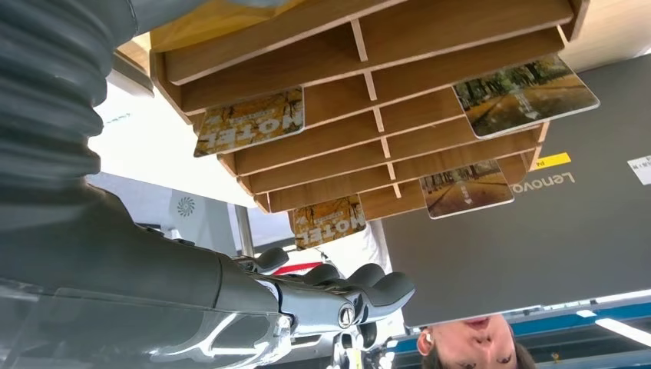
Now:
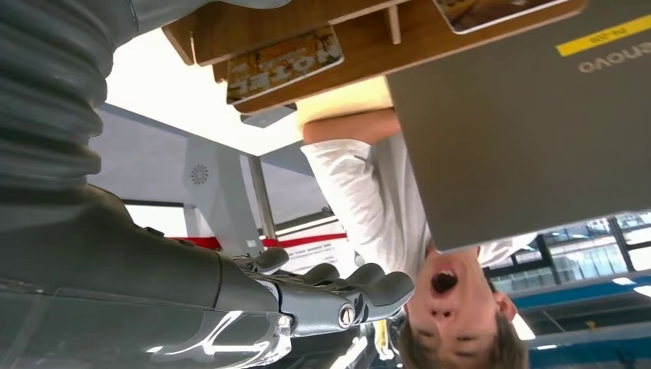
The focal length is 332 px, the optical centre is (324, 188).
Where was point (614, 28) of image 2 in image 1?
[538, 160]
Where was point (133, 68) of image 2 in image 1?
[164, 158]
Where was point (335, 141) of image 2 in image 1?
hidden
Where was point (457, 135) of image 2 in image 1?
[424, 232]
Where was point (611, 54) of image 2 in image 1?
[534, 180]
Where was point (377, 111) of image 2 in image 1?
hidden
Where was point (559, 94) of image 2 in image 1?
[499, 207]
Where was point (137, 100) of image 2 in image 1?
[160, 177]
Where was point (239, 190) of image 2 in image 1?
[224, 222]
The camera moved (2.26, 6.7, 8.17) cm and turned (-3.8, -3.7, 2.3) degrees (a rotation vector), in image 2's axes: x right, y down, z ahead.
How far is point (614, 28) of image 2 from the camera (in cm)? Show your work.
Match in image 1: (538, 160)
Lens distortion: small
Without the rotation = (538, 160) rotated by (3.8, 3.7, -2.3) degrees = (570, 126)
Disparity in y = 126 - 28 = 98 px
Pixels from centre = 126 - 188 = -62 px
Depth = (focal length * move down - pixels from centre * move ahead) / disparity = (332 * 6.7 - (-62) * 8.17) / 98 = (2224.4 - (-506.54)) / 98 = 2730.94 / 98 = 27.9 cm
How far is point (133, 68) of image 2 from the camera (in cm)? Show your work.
Match in image 1: (164, 158)
Lens distortion: small
Without the rotation = (164, 158) rotated by (3.8, 3.7, -2.3) degrees = (187, 143)
Disparity in y = 143 - 68 = 75 px
Pixels from centre = 143 - 188 = -45 px
Depth = (focal length * move down - pixels from centre * move ahead) / disparity = (332 * 6.7 - (-45) * 8.17) / 75 = (2224.4 - (-367.65)) / 75 = 2592.05 / 75 = 34.6 cm
